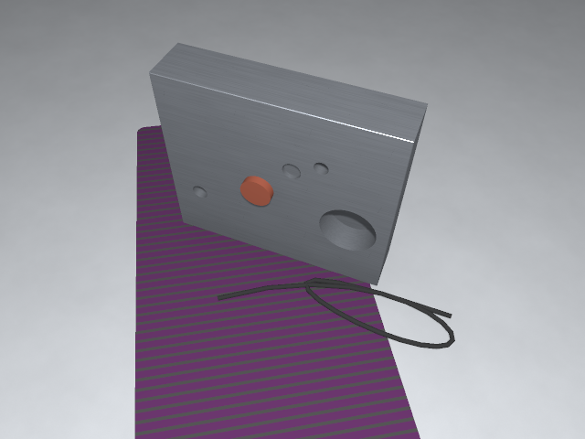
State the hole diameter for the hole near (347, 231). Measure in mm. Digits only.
54
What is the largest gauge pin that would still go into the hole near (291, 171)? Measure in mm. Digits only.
17
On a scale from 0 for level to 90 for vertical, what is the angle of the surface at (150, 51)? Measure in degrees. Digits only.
0
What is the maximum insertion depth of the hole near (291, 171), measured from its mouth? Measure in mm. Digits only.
4
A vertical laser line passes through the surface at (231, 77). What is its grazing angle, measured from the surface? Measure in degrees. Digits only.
90
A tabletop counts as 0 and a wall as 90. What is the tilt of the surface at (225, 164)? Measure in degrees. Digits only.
90
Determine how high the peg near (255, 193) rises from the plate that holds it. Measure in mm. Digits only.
7
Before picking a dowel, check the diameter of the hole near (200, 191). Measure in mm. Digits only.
16
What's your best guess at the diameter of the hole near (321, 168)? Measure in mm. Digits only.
13
